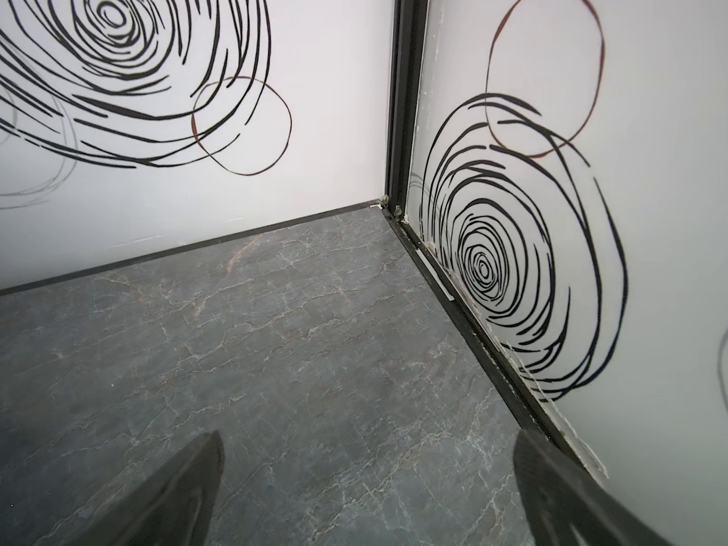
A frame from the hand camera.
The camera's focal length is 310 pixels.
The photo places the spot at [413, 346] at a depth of 32 cm.
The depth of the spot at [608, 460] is 27 cm.
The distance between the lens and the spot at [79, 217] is 40 cm.
